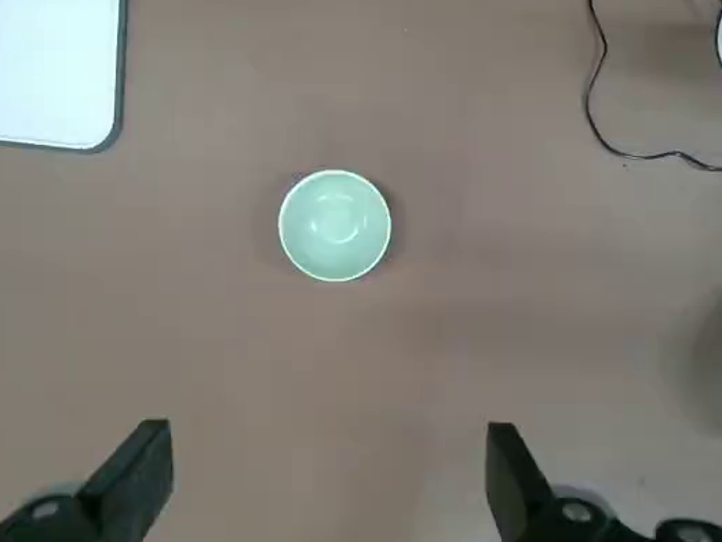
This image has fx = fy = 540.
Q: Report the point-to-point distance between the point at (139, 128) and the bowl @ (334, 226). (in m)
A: 0.253 m
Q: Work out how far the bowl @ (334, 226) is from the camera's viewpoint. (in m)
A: 0.622 m
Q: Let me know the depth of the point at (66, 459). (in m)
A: 0.682 m
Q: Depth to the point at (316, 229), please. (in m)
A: 0.621 m
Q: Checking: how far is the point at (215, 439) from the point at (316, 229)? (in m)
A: 0.295 m
